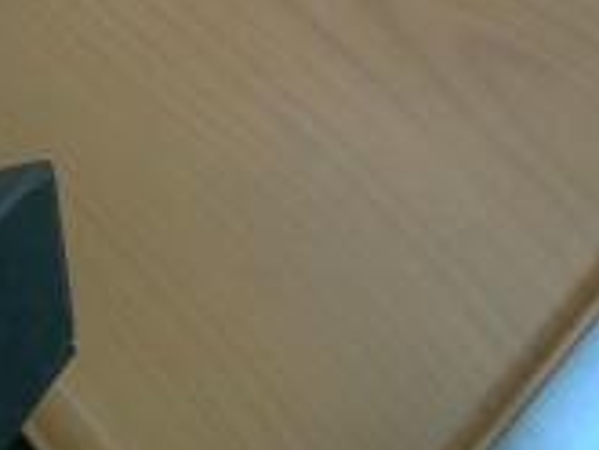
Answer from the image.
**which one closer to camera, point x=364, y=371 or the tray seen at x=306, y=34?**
point x=364, y=371

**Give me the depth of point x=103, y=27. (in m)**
0.241 metres

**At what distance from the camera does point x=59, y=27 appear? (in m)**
0.245 metres

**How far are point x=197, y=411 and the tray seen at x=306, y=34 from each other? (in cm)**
10.6 centimetres

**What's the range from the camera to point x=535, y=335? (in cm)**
17.3 centimetres

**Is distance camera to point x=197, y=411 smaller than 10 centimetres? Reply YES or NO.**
NO

